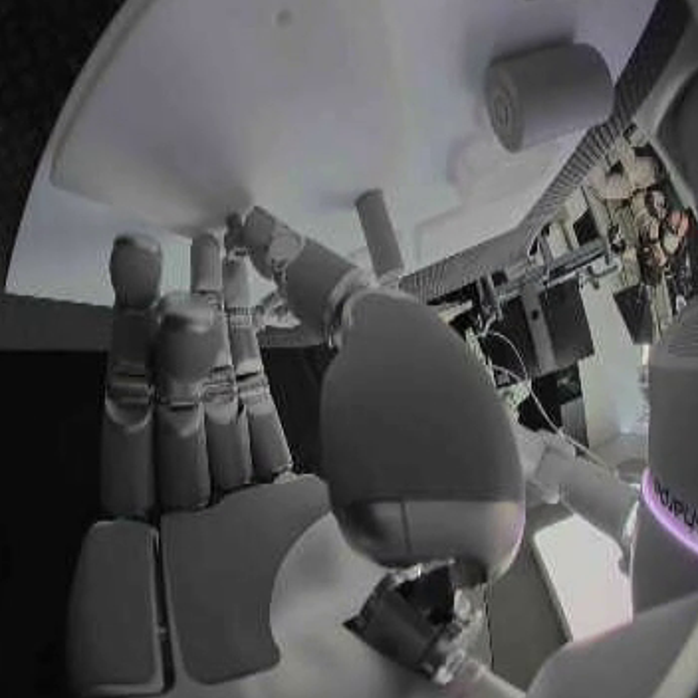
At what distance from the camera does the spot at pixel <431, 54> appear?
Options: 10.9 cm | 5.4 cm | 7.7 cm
7.7 cm
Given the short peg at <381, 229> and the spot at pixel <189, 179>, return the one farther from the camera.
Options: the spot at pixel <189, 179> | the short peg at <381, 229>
the short peg at <381, 229>
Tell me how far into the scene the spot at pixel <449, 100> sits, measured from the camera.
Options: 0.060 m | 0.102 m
0.102 m
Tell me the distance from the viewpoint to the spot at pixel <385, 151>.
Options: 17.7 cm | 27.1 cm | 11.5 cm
11.5 cm
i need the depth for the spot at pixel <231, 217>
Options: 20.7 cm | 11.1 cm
11.1 cm
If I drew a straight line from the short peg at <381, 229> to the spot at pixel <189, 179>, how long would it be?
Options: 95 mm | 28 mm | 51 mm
95 mm
